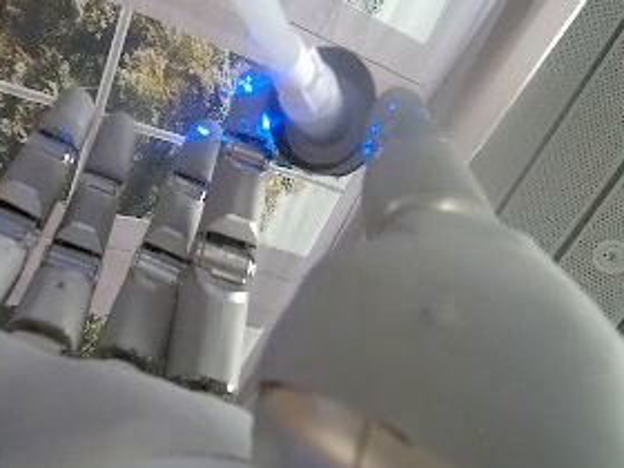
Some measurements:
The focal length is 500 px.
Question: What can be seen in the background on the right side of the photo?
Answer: There are grey panels covered in small holes.

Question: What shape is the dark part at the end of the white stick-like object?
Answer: Round, like a disc

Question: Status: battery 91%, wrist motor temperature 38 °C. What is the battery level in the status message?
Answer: The battery level is 91%.

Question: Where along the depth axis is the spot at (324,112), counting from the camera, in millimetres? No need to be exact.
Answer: approx. 135mm

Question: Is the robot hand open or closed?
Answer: It is partly closed, with the thumb and a finger on either side of an object.

